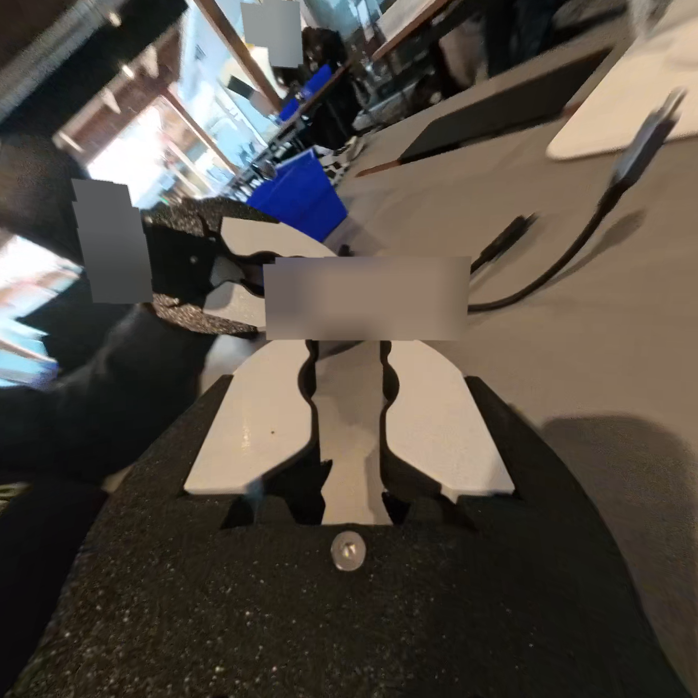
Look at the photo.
estimated 3D distance, the spot at x=45, y=77 to the spot at x=356, y=634 (millimeters):
5668
farther target (the spot at x=498, y=431, the spot at x=45, y=77):
spot at x=45, y=77
farther one between the spot at x=626, y=130 and the spot at x=356, y=634:
spot at x=626, y=130
nearer to lens (the spot at x=609, y=257 / the spot at x=637, y=421):
spot at x=637, y=421
